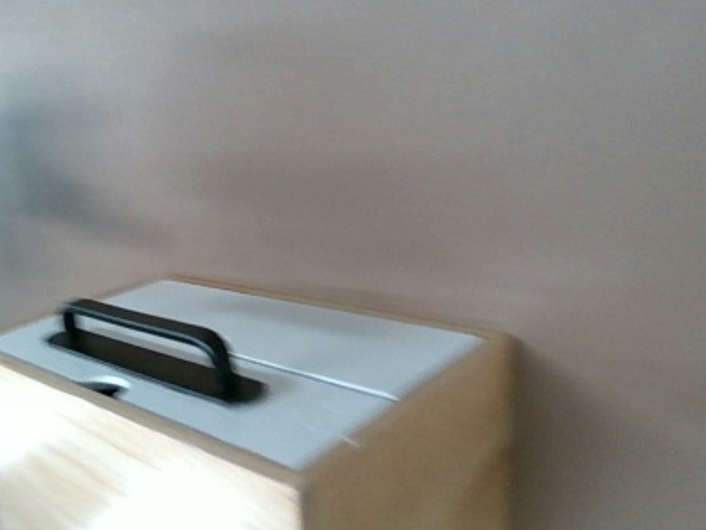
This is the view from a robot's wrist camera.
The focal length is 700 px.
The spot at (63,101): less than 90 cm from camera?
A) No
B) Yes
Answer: B
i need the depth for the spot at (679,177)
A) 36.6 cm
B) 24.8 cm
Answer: A
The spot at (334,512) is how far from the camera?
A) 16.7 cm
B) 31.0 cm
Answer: B
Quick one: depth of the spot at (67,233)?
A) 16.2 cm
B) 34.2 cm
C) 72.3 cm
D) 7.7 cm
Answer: C
